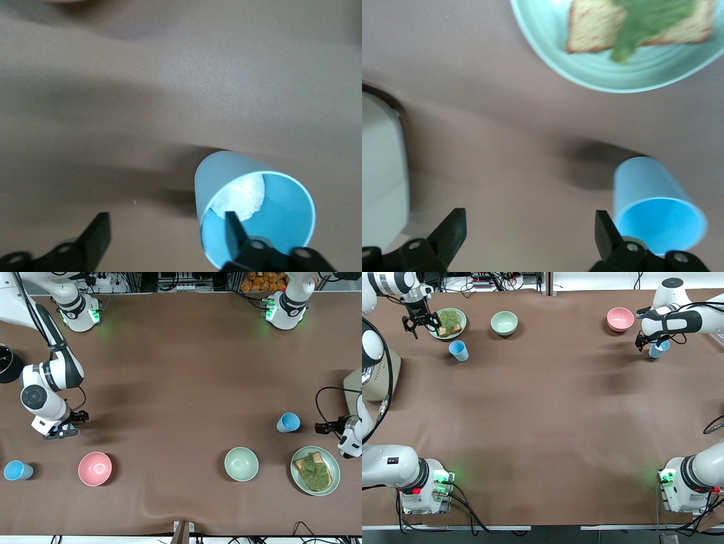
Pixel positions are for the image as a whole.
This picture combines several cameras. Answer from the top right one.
> Camera distance of the cup at (656,209)? No need to be exact.
roughly 255 millimetres
> Camera distance of the spot at (556,67)? No need to be exact.
roughly 200 millimetres
> Camera distance of the spot at (644,228)? No need to be exact.
roughly 247 millimetres
